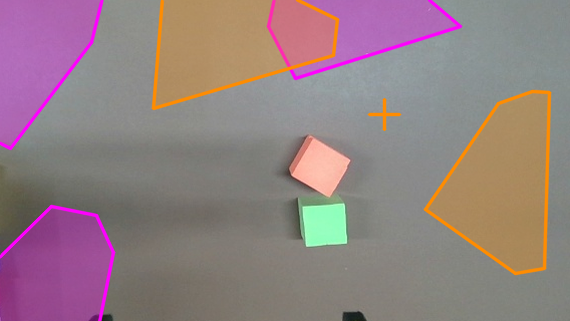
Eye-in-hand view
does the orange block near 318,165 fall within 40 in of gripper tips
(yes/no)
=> yes
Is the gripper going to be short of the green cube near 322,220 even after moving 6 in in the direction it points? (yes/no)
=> yes
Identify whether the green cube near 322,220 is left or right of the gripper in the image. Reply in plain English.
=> Right.
